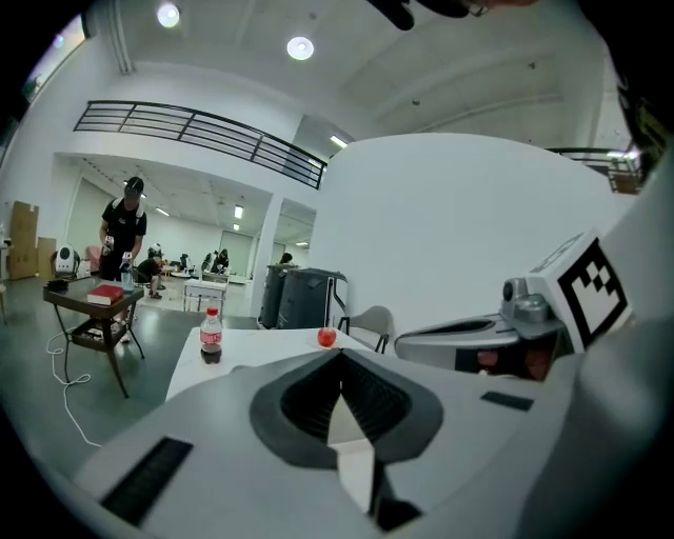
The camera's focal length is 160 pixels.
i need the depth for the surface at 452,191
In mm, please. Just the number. 2674
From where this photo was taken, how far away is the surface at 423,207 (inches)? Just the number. 122.9
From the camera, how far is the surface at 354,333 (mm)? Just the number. 3768
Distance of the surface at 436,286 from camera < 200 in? yes
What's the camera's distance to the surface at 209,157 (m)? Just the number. 4.628
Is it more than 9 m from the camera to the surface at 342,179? no
